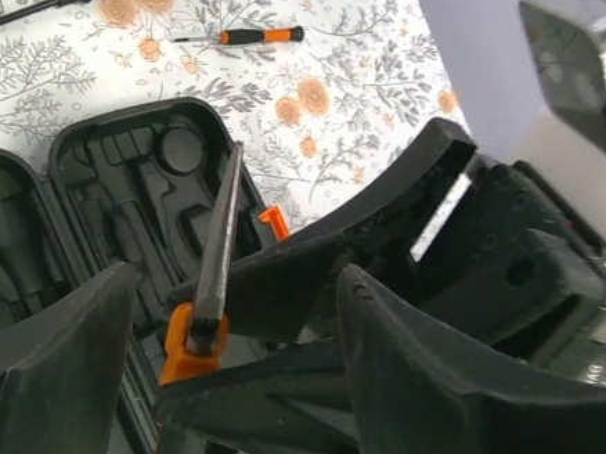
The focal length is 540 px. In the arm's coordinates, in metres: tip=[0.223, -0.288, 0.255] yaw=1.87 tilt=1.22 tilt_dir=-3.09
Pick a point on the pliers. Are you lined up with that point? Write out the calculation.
Pliers: at (195, 342)
Going straight down, the gripper lands at: (206, 280)
Offset right in the image ≈ 0.004 m
Offset up in the image ≈ -0.017 m
Image right, in the arm's axes = (cos(yaw), sin(yaw)) = (cos(1.87), sin(1.87)) = (-0.295, 0.956)
Image up, in the arm's axes = (-sin(yaw), cos(yaw)) = (-0.956, -0.295)
Move = offset right × image right + offset up × image up = 0.004 × (-0.295, 0.956) + (-0.017) × (-0.956, -0.295) = (0.015, 0.009) m
Goal = tip + move = (0.223, -0.288) + (0.015, 0.009) = (0.238, -0.279) m
Distance to move = √(0.015² + 0.009²) = 0.017 m
Lined up (within 0.02 m)? 0.017 < 0.02, so yes
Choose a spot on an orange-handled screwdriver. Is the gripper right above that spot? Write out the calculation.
Orange-handled screwdriver: at (230, 38)
Going straight down, the gripper lands at: (206, 280)
Offset right in the image ≈ 0.146 m
Offset up in the image ≈ 0.248 m
Image right, in the arm's axes = (cos(yaw), sin(yaw)) = (cos(1.87), sin(1.87)) = (-0.295, 0.956)
Image up, in the arm's axes = (-sin(yaw), cos(yaw)) = (-0.956, -0.295)
Move = offset right × image right + offset up × image up = 0.146 × (-0.295, 0.956) + 0.248 × (-0.956, -0.295) = (-0.280, 0.066) m
Goal = tip + move = (0.223, -0.288) + (-0.280, 0.066) = (-0.057, -0.222) m
Distance to move = √((-0.280)² + 0.066²) = 0.288 m
Lined up (within 0.02 m)? 0.288 ≥ 0.02, so no
